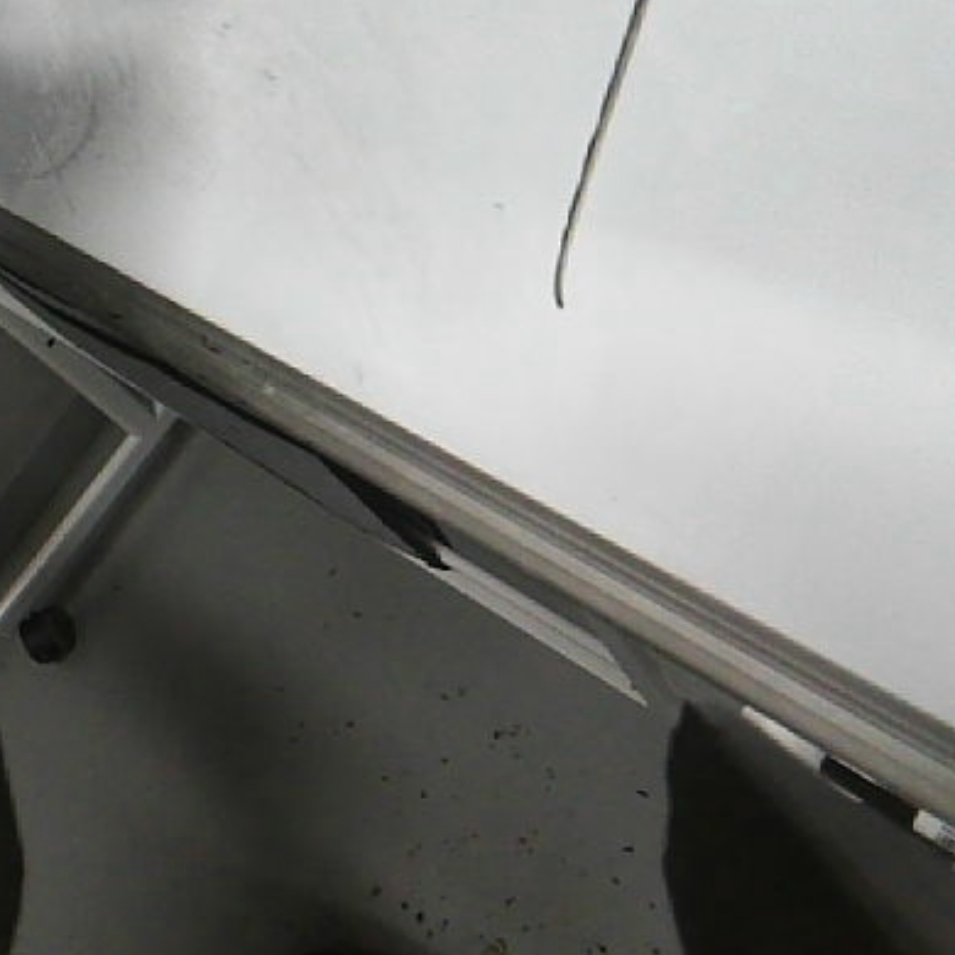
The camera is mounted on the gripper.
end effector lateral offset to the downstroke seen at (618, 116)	2in right
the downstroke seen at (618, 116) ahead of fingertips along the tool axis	6in
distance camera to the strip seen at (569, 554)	11in
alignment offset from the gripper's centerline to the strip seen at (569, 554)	2in right; 2in down
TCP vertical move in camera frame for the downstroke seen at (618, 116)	up
